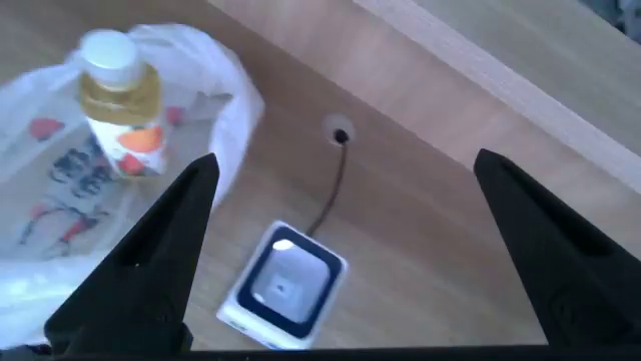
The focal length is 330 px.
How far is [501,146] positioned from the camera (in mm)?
481

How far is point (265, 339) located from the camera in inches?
13.72

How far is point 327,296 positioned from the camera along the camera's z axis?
379mm

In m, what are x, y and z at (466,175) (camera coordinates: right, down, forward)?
(0.251, -0.005, 0.557)

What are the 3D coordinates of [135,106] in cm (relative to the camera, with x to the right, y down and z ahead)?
(-16.2, -6.4, 28.8)

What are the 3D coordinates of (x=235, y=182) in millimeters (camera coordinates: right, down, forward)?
(-106, 4, 415)

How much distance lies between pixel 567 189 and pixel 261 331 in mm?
475

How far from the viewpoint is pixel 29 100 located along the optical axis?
33.5 centimetres

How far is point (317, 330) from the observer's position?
1.204ft

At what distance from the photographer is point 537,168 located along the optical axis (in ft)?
1.565

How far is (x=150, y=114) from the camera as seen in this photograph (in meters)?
0.304

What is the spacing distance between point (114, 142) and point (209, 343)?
226 millimetres

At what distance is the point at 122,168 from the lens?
0.359 m

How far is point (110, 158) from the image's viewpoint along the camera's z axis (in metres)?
0.348
